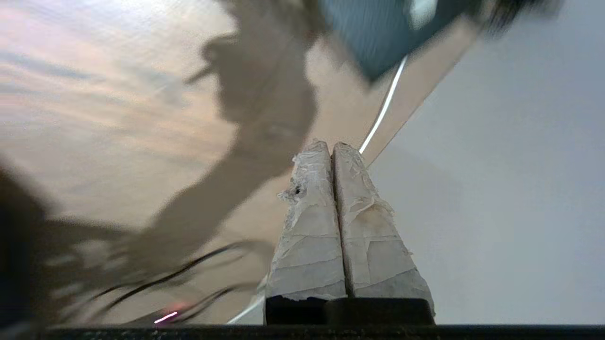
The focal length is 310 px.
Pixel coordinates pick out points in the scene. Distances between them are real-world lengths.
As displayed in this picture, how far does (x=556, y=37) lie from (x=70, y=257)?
0.825 meters

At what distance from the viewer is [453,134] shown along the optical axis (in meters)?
0.499

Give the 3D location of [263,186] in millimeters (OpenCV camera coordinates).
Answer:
(-76, 27, 565)

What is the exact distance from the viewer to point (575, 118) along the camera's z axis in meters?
0.374

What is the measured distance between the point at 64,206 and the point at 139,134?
6.67 inches

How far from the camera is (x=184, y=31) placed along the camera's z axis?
383mm

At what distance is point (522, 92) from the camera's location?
0.432m

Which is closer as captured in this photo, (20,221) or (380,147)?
(20,221)

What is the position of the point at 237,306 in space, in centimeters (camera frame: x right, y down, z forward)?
(-16.7, 33.4, 75.4)

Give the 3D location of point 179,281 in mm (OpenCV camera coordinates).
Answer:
(-261, 228, 636)

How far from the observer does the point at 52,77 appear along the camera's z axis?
36.4 cm

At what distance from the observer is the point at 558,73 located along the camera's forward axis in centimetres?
40.4

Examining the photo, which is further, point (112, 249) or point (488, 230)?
point (112, 249)

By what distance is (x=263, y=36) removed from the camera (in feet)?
1.364

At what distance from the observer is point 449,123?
512mm

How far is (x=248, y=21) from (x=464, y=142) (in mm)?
369

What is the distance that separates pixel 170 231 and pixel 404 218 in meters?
0.419

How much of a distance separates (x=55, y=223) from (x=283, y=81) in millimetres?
419

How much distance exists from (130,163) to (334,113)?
1.091ft

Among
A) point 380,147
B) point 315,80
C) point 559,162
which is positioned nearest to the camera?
point 559,162

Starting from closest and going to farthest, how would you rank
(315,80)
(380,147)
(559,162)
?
(559,162) → (315,80) → (380,147)

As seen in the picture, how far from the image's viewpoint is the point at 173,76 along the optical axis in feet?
1.338
